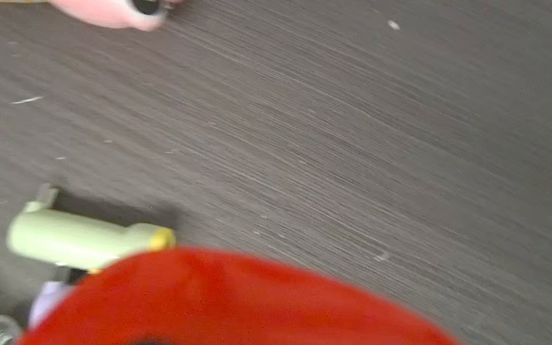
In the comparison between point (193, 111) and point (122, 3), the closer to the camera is point (122, 3).
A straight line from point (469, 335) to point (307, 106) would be 22.6 cm long.
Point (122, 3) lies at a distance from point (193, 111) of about 10.4 cm.
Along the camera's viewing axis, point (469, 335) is 34.0 cm out.
